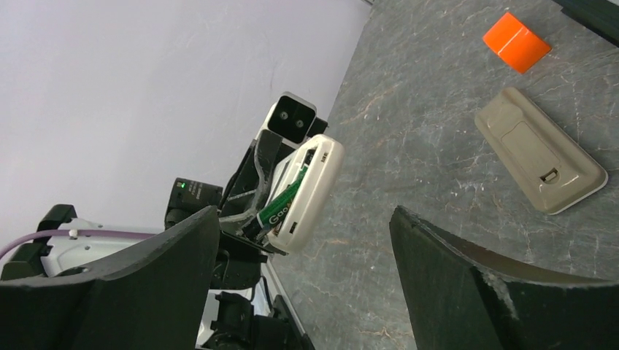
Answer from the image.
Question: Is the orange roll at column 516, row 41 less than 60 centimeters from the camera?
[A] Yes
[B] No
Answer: [A]

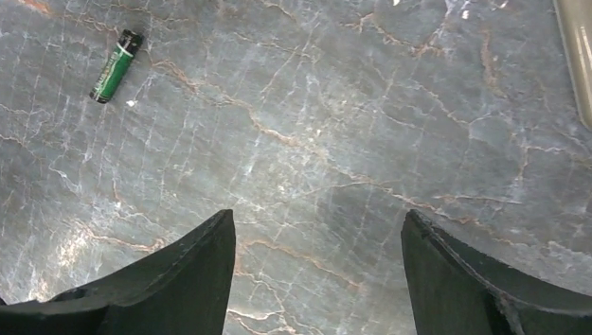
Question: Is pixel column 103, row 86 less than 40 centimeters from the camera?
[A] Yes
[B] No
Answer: [A]

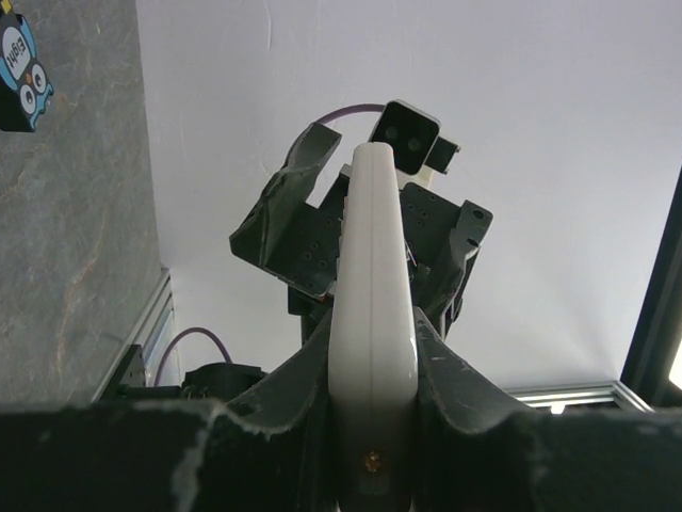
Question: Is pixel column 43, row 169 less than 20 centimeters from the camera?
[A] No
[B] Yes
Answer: [A]

